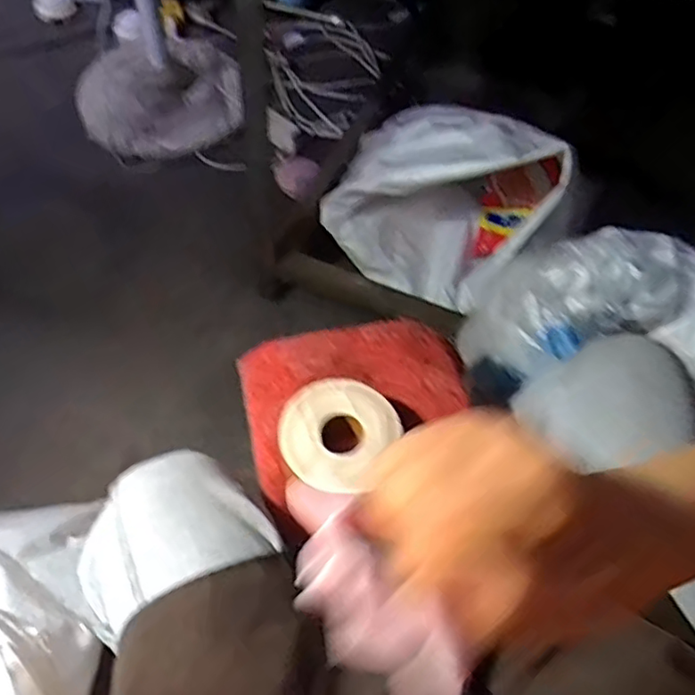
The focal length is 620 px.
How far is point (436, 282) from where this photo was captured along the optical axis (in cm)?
107.5

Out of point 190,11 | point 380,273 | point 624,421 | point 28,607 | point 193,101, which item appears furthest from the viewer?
point 190,11

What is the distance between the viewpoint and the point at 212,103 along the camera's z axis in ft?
4.187

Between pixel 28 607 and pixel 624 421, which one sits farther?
pixel 28 607

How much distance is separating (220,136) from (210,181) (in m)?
0.116

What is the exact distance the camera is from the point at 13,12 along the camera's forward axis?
1.457 meters

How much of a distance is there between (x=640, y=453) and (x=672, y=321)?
28.5 cm

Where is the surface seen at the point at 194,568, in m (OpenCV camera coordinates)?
(-0.104, 0.151, 0.421)

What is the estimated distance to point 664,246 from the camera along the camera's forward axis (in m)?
0.712

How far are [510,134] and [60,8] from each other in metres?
1.184

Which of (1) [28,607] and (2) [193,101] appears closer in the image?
(1) [28,607]

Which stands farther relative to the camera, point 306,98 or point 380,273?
point 306,98

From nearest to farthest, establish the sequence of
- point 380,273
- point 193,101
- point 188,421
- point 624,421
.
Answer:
1. point 624,421
2. point 188,421
3. point 380,273
4. point 193,101

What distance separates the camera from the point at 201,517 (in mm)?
443

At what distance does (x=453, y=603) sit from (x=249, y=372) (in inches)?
16.70

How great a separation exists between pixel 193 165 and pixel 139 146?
118 millimetres

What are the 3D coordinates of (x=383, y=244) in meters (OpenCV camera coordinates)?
(0.061, -0.175, 1.049)

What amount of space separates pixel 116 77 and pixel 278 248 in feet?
1.850

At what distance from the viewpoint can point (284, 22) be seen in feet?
5.011

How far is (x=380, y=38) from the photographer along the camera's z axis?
5.480 feet

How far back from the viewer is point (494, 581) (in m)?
0.166

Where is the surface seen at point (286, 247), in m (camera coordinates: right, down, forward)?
(-0.100, -0.163, 1.006)

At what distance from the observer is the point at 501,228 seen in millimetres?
1078
